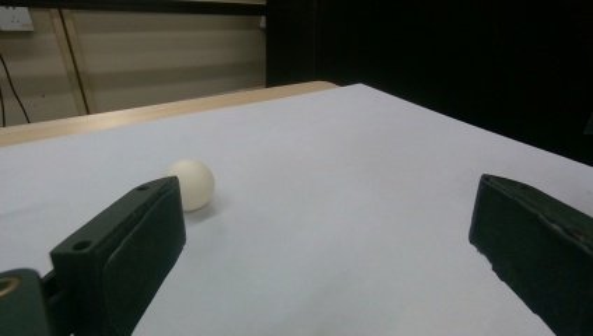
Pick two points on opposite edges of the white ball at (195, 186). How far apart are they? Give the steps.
Actual size ≈ 3.9 cm
Endpoints: (182, 159), (204, 205)
Size in pixels = √((204 - 182)² + (205 - 159)²) = 51 px
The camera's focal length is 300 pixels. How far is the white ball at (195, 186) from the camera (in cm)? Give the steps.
Distance = focal length · actual size / size in pixels = 300 · 3.9 / 51 = 22.9 cm
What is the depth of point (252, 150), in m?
0.335
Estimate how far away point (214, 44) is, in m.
1.551
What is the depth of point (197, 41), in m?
1.489
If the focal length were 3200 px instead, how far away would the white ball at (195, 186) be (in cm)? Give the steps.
Distance = focal length · actual size / size in pixels = 3200 · 3.9 / 51 = 244.7 cm
